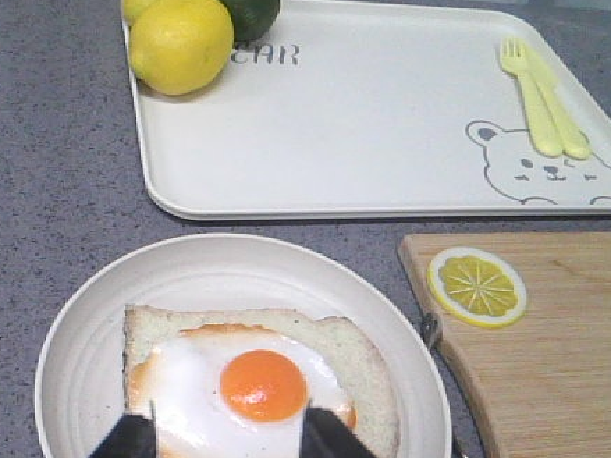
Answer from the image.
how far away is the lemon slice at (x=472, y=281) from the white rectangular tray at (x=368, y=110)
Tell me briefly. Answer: Somewhere around 7.5 inches.
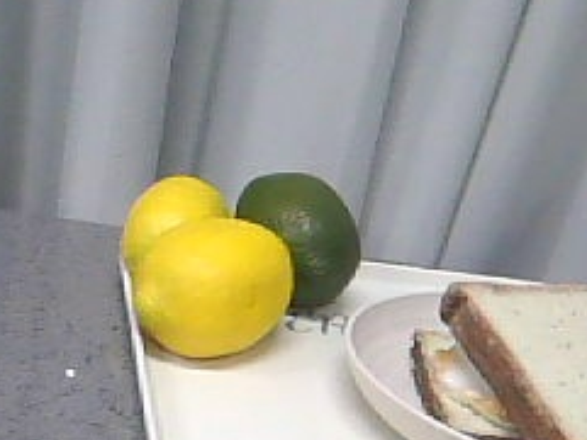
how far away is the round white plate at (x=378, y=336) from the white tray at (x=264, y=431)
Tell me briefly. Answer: Somewhere around 4.7 inches.
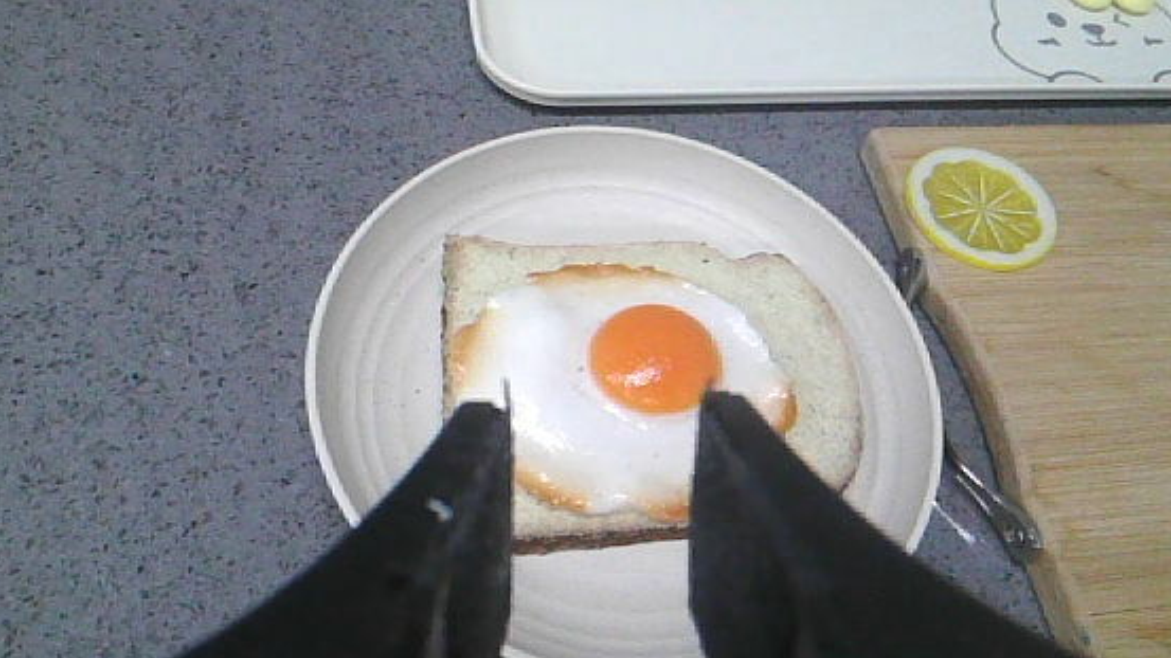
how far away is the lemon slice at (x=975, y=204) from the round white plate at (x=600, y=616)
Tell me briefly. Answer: Somewhere around 8.4 inches.
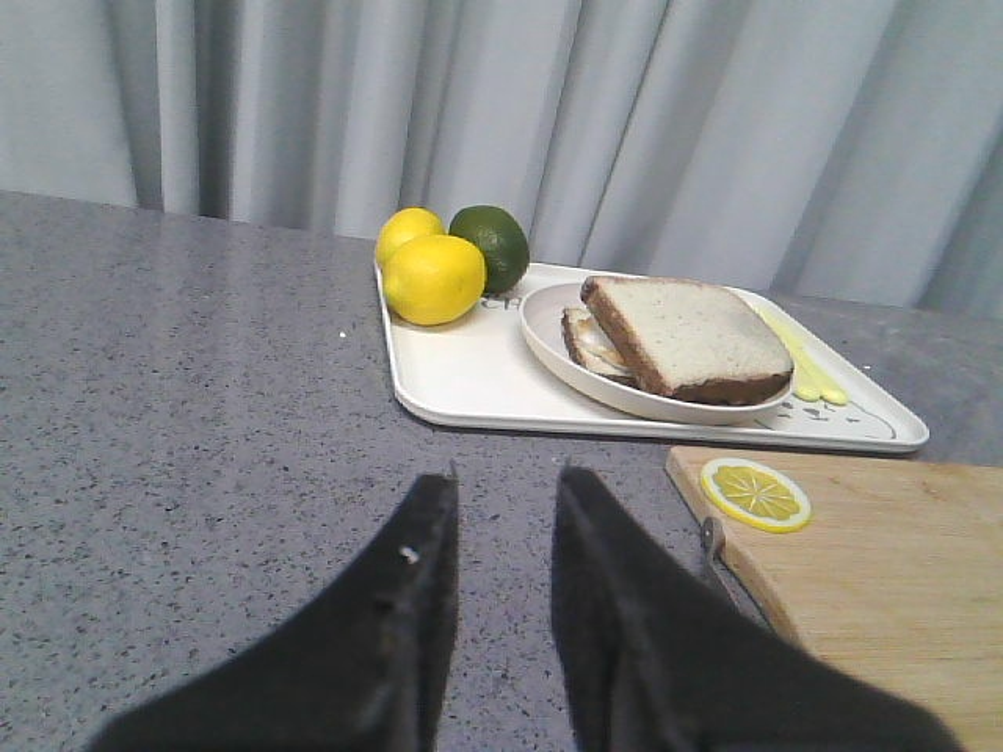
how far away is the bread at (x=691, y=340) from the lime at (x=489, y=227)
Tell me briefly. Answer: Somewhere around 7.4 inches.
